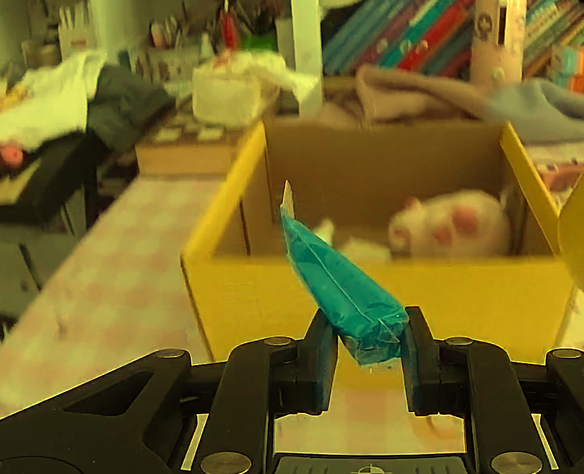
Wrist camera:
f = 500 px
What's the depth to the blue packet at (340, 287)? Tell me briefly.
It's roughly 13.7 cm from the lens.
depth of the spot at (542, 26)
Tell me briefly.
Depth: 69.9 cm.
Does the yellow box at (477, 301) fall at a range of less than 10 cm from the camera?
No
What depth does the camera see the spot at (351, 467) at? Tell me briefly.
About 6.1 cm from the camera.
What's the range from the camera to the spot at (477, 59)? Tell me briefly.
Maybe 70.1 cm.
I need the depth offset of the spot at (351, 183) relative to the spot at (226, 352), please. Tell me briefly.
The spot at (351, 183) sits 14.3 cm further back.
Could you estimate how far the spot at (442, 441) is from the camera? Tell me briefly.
29.5 cm.
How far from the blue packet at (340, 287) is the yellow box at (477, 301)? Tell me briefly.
The distance is about 16.7 cm.
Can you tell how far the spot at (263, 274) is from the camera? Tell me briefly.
The spot at (263, 274) sits about 28.6 cm away.
